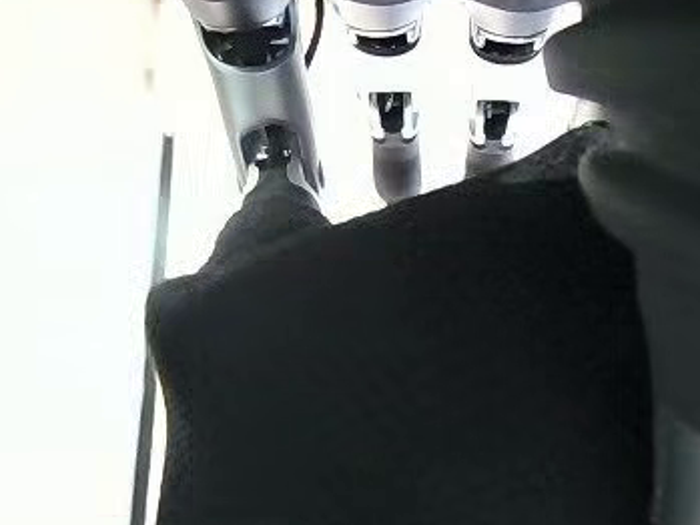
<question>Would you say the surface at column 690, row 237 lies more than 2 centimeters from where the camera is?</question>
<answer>Yes</answer>
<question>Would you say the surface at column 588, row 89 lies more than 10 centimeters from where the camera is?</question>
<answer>No</answer>
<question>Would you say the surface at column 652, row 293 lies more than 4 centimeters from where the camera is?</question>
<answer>Yes</answer>
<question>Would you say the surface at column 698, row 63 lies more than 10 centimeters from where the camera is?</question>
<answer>No</answer>
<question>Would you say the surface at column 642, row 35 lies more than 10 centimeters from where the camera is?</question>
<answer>No</answer>
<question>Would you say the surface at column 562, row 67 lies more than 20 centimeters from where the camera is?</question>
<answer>No</answer>
